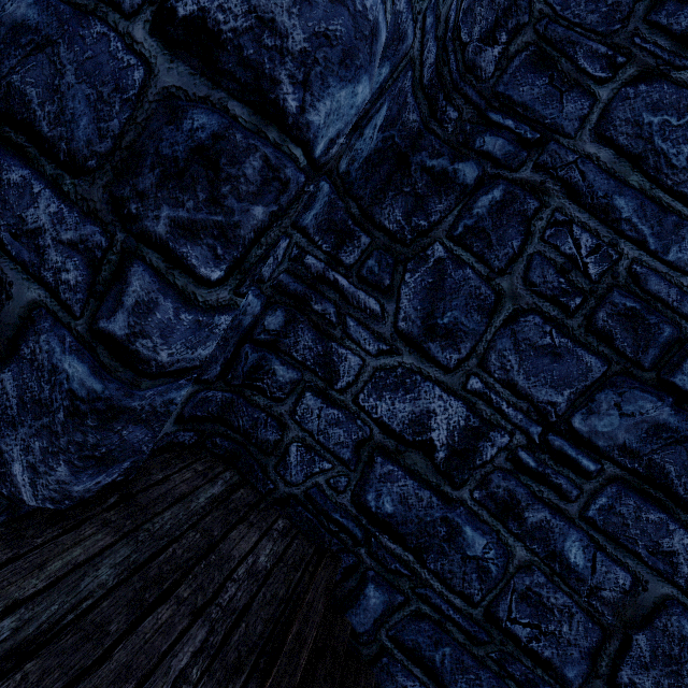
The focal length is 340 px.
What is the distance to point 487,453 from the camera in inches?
103

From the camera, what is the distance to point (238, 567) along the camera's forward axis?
2.14 meters

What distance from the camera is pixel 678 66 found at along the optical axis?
2359 millimetres

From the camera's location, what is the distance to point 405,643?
8.99 ft

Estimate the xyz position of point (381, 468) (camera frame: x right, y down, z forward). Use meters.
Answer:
(0.30, 1.01, 2.79)

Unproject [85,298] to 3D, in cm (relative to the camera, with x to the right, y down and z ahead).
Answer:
(-108, -19, 144)

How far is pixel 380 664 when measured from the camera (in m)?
2.78

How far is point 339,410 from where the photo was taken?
2.87m

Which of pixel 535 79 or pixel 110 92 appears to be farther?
pixel 535 79

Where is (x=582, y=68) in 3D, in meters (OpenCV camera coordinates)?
(1.72, -1.99, 2.49)

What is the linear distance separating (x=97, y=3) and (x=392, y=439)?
293 centimetres

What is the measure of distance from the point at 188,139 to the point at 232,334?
134 centimetres

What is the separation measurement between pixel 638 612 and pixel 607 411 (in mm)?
1403

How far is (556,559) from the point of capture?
2.51m

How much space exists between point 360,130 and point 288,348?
166cm

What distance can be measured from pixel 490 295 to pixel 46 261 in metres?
2.65

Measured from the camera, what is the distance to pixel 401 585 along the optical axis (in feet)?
9.02

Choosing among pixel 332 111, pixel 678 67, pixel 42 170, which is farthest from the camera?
pixel 678 67

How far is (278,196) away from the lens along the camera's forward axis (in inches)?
56.1

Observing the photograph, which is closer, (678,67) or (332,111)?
(332,111)

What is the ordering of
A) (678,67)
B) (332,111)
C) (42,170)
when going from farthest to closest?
(678,67), (42,170), (332,111)

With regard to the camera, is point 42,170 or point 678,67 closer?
point 42,170

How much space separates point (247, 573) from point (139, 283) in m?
1.84
